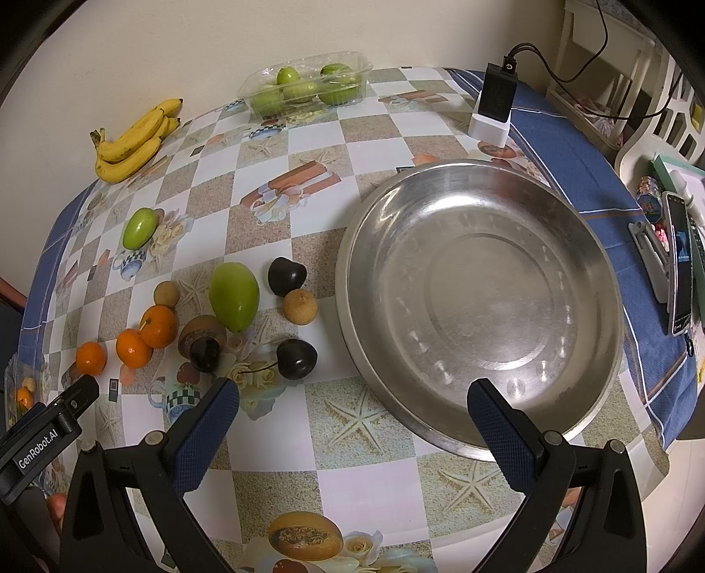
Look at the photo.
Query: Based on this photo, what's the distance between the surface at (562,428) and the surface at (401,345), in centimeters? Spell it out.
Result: thirteen centimetres
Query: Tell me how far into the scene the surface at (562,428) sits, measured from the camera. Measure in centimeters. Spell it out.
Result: twelve centimetres
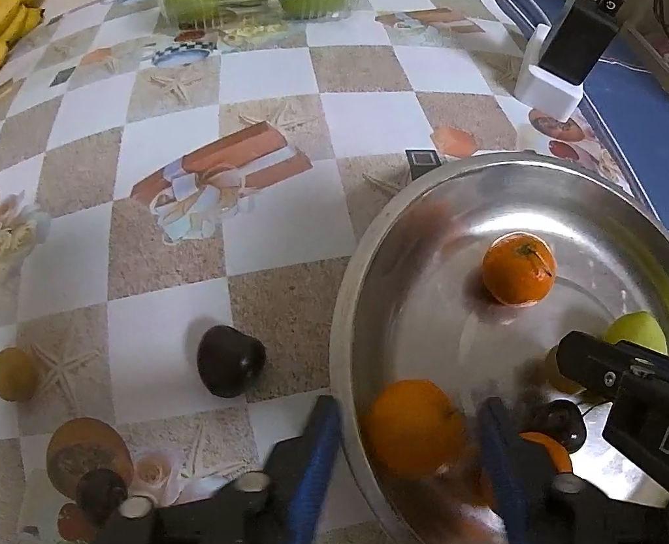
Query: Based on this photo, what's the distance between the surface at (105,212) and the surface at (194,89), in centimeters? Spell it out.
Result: eleven centimetres
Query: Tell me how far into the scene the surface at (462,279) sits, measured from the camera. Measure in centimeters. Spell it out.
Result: twenty centimetres
